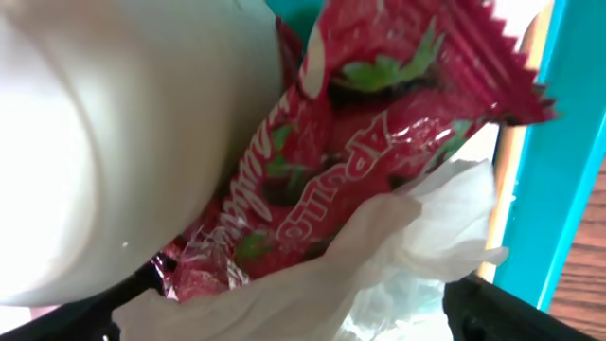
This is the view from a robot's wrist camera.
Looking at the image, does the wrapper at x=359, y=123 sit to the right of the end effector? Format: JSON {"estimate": true}
